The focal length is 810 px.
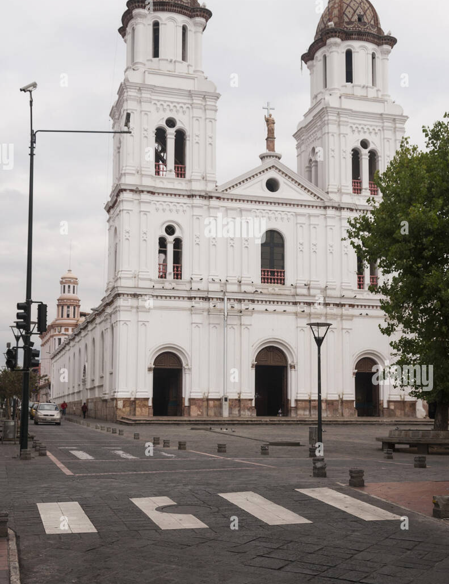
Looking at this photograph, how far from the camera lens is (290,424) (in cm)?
4537

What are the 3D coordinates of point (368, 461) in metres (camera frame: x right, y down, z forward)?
(3.43, 4.03, 19.44)

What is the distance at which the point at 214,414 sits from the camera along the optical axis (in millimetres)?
47705

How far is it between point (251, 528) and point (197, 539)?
0.92 m

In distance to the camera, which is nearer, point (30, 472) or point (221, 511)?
point (221, 511)

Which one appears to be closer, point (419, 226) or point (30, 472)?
point (30, 472)

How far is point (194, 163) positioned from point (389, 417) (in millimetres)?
19671

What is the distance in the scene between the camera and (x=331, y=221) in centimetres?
5185

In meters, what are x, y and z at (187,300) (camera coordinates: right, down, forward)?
(-2.24, 0.50, 48.61)

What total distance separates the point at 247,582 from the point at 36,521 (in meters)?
4.02

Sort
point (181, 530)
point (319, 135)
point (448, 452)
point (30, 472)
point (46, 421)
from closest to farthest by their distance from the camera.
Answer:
1. point (181, 530)
2. point (30, 472)
3. point (448, 452)
4. point (46, 421)
5. point (319, 135)

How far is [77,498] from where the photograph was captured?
40.9 ft

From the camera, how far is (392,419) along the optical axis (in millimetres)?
48994

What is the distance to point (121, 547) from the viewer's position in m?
8.83

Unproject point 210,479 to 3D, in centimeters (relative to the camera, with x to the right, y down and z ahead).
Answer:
(-24, 339, 1478)

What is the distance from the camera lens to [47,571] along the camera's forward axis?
788cm

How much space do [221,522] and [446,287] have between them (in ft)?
44.2

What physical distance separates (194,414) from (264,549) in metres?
38.9

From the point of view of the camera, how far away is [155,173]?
1935 inches

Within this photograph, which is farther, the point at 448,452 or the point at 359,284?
the point at 359,284

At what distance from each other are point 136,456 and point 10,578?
13.6 m

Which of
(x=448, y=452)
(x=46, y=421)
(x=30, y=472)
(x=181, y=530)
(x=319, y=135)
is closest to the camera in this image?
(x=181, y=530)

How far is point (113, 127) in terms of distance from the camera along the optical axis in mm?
54120
